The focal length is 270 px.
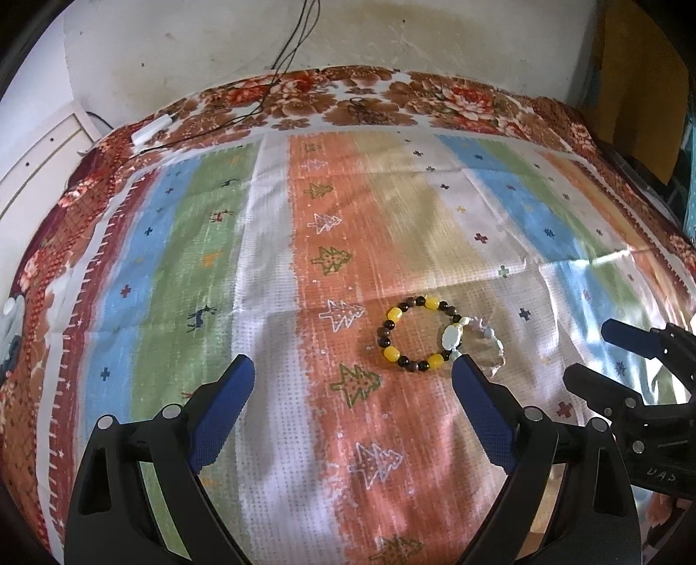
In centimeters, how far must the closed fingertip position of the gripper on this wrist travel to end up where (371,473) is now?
11.4

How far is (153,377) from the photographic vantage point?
197 millimetres

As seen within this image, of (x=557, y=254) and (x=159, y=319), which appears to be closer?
(x=159, y=319)

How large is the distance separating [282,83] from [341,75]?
183 mm

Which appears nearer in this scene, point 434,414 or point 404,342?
point 434,414

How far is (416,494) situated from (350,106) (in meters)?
0.770

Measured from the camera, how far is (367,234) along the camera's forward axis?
31.5 centimetres

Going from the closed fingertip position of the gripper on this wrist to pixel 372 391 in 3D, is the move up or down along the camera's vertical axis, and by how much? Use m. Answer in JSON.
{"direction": "down", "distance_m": 0.052}

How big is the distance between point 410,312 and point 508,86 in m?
1.111

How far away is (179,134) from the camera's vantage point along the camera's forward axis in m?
0.524

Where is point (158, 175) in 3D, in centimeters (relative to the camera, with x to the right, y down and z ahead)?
(-41.2, -23.7, 41.9)

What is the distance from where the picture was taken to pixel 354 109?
0.580m

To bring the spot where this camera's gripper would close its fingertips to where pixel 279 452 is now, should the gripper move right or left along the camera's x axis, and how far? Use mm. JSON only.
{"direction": "left", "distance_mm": 56}

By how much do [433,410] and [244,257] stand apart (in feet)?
0.829

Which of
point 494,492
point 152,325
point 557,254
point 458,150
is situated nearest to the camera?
point 494,492

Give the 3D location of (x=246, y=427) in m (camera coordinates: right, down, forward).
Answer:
(-0.086, 0.114, 0.182)

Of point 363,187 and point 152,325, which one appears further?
point 363,187

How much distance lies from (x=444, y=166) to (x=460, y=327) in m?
0.324

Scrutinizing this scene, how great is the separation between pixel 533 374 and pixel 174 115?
1.039 m

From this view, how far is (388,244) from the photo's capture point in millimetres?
305

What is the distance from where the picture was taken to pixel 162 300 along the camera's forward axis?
0.820 ft

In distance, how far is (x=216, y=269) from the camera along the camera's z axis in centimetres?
27.8

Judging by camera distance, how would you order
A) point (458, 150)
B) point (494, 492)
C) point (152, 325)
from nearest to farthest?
point (494, 492)
point (152, 325)
point (458, 150)

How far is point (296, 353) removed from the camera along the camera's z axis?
0.742ft

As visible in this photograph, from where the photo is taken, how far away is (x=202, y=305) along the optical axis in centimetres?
24.8

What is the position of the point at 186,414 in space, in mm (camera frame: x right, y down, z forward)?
(-54, 41, 67)

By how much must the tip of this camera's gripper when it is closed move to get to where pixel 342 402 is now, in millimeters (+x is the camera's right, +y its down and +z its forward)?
(-8, 59, 72)
